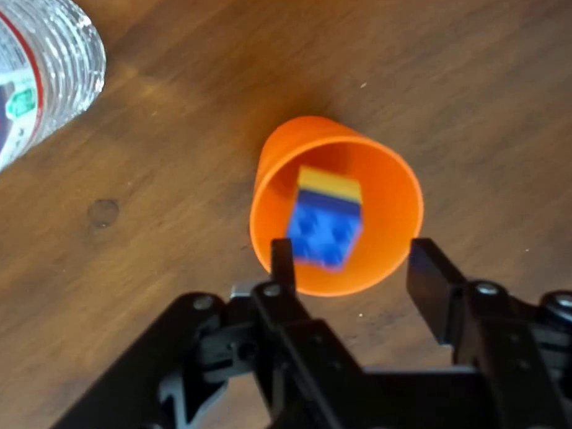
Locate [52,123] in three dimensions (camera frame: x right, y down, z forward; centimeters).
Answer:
(-8.9, -3.5, 17.1)

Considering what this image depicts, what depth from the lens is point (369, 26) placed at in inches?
9.69

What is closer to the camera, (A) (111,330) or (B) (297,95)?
(B) (297,95)

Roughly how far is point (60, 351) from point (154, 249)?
0.353 ft

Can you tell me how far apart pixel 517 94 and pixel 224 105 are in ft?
0.560

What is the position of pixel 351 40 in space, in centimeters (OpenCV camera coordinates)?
(3.5, -9.4, 24.8)

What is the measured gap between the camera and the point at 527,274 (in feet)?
1.085

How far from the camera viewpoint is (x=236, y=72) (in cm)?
24.8

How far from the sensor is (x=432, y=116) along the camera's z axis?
0.890 feet

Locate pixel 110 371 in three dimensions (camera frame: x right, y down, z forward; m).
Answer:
(-0.036, 0.032, 0.093)

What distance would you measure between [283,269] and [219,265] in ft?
0.538

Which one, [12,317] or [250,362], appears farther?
[12,317]

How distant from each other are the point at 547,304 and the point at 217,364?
87 mm

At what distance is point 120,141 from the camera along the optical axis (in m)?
0.257

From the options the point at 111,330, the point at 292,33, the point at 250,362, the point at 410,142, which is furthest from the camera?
the point at 111,330

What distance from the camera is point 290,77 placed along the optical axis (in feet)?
0.828

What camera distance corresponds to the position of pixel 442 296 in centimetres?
14.0

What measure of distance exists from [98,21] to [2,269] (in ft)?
0.547

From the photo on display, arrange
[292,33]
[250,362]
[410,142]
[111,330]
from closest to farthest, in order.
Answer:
[250,362]
[292,33]
[410,142]
[111,330]

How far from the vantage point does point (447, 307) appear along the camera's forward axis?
136 millimetres

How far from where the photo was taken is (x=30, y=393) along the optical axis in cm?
32.8

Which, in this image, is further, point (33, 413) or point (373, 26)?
point (33, 413)

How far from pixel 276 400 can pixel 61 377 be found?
0.282 metres
